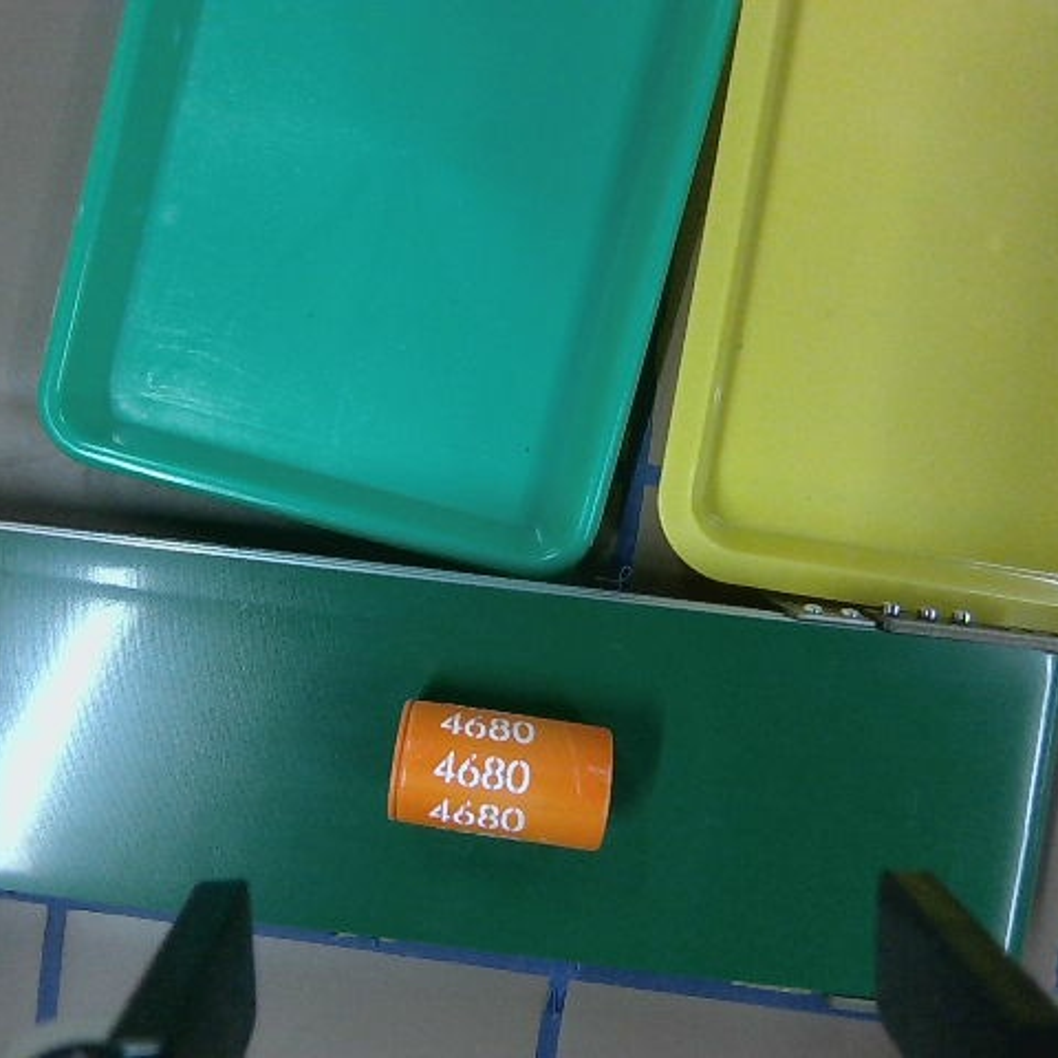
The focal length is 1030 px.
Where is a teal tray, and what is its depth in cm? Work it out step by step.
Position in the image: (375, 230)
Edges: (95, 152), (658, 297)
Size in pixels = √((658 - 95)² + (297 - 152)²) = 581 px
Actual size ≈ 25.0 cm
Distance = focal length · actual size / size in pixels = 1030 · 25.0 / 581 = 44.3 cm
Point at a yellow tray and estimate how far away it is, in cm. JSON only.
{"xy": [929, 384], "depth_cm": 46.0}
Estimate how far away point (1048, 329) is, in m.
0.457
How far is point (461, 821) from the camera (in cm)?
38.5
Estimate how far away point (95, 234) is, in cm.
44.4
